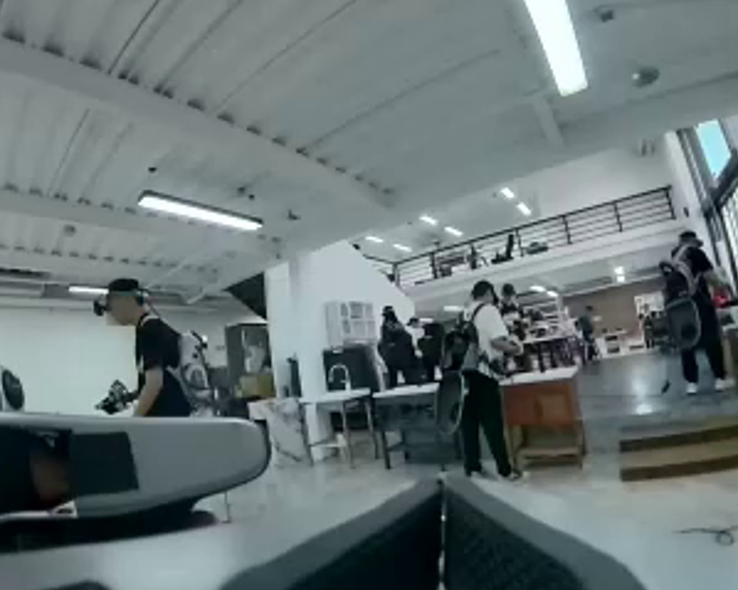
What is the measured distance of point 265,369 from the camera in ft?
19.318

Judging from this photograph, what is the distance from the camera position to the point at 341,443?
393.7cm

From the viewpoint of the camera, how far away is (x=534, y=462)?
273.6 centimetres

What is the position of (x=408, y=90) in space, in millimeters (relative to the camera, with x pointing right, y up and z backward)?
(229, 1393, -2354)

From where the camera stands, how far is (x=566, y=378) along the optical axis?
2.530 meters

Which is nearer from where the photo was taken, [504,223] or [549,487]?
[549,487]

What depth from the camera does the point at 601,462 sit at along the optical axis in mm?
2370

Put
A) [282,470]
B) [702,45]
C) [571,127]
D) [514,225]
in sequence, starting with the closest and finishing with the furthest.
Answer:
[702,45], [571,127], [282,470], [514,225]

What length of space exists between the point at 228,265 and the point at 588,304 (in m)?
5.254

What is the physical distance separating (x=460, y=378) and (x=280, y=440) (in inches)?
101.41

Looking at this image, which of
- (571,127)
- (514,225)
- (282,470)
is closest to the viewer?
(571,127)

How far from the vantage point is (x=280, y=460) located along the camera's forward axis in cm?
422.2

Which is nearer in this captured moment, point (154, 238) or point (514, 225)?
point (154, 238)

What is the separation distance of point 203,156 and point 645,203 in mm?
5224

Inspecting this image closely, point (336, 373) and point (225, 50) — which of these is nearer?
point (225, 50)

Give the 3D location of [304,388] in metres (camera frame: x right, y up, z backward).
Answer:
(-0.799, -1.138, -4.551)

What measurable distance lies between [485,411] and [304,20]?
109.69 inches

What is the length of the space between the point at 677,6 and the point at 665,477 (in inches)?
118.45

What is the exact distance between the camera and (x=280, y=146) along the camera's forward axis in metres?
2.868

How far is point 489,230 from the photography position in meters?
5.204

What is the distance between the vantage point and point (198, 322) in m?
5.871

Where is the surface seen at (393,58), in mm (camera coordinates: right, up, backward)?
(105, 1440, -2063)

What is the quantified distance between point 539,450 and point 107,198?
4.466 m
